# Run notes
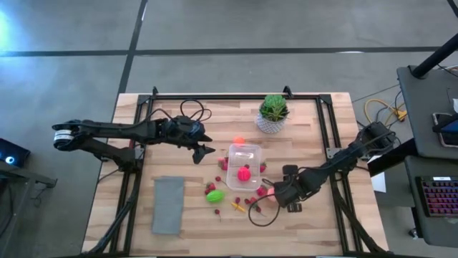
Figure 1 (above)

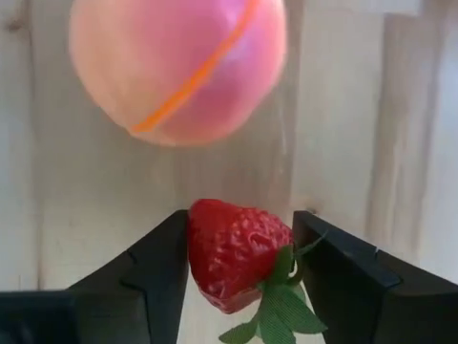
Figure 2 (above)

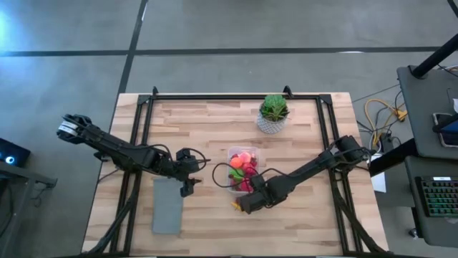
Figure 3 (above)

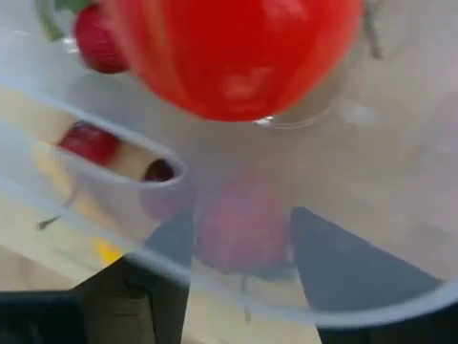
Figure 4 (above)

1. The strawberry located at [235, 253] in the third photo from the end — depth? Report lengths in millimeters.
around 84 mm
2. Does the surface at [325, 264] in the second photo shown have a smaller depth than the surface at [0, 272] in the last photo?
yes
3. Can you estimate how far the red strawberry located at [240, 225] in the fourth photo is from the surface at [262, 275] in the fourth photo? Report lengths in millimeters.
around 24 mm
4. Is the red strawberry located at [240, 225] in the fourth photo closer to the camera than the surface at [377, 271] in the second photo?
no
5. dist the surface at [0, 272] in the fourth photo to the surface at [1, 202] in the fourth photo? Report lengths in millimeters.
around 41 mm
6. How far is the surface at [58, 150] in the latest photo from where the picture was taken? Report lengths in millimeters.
around 134 mm
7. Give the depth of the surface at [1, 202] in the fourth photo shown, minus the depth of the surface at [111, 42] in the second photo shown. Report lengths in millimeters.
87 mm
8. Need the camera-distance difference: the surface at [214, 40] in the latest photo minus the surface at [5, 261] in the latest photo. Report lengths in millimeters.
around -95 mm
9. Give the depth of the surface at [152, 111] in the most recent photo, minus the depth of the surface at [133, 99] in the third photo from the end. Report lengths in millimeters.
56 mm
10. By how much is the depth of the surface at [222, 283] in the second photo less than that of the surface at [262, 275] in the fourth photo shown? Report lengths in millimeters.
46 mm
